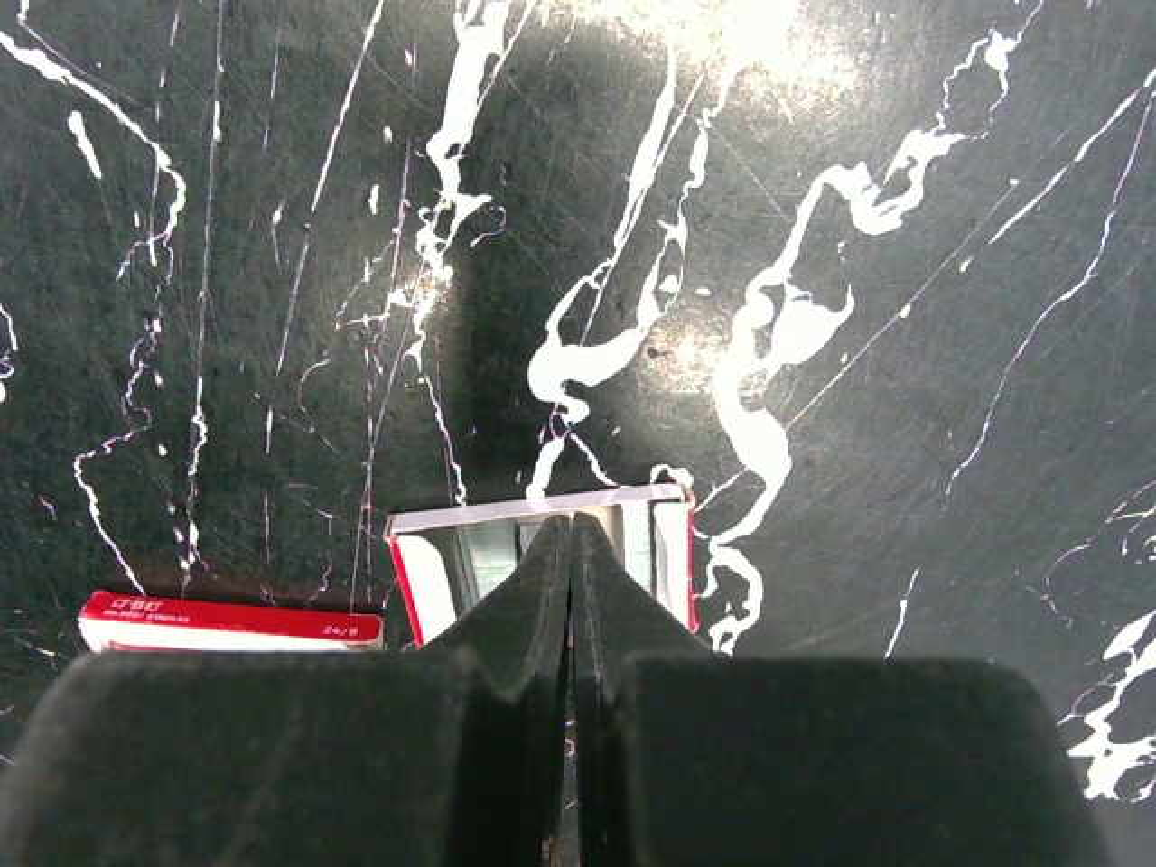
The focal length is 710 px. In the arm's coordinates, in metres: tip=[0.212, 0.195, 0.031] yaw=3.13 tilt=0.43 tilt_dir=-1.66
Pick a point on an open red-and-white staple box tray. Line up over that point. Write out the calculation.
Open red-and-white staple box tray: pixel (488, 555)
Going straight down, the gripper lands at: (569, 492)
Gap right in the picture ≈ -0.020 m
Gap up in the picture ≈ -0.013 m
Picture right, in the arm's axes = (cos(yaw), sin(yaw)) = (cos(3.13), sin(3.13)) = (-1.000, 0.012)
Picture up, in the arm's axes = (-sin(yaw), cos(yaw)) = (-0.012, -1.000)
Move = gap right × picture right + gap up × picture up = -0.020 × (-1.000, 0.012) + (-0.013) × (-0.012, -1.000) = (0.020, 0.013) m
New position = tip + move = (0.212, 0.195) + (0.020, 0.013) = (0.232, 0.208) m
Distance to move = √(0.020² + 0.013²) = 0.024 m
Lined up to begin with (within 0.02 m)? 0.024 ≥ 0.02, so no
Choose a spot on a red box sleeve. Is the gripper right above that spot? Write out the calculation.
Red box sleeve: pixel (228, 624)
Going straight down, the gripper lands at: (569, 492)
Gap right in the picture ≈ -0.082 m
Gap up in the picture ≈ -0.030 m
Picture right, in the arm's axes = (cos(yaw), sin(yaw)) = (cos(3.13), sin(3.13)) = (-1.000, 0.012)
Picture up, in the arm's axes = (-sin(yaw), cos(yaw)) = (-0.012, -1.000)
Move = gap right × picture right + gap up × picture up = -0.082 × (-1.000, 0.012) + (-0.030) × (-0.012, -1.000) = (0.082, 0.029) m
New position = tip + move = (0.212, 0.195) + (0.082, 0.029) = (0.294, 0.224) m
Distance to move = √(0.082² + 0.029²) = 0.087 m
Lined up (within 0.02 m)? 0.087 ≥ 0.02, so no
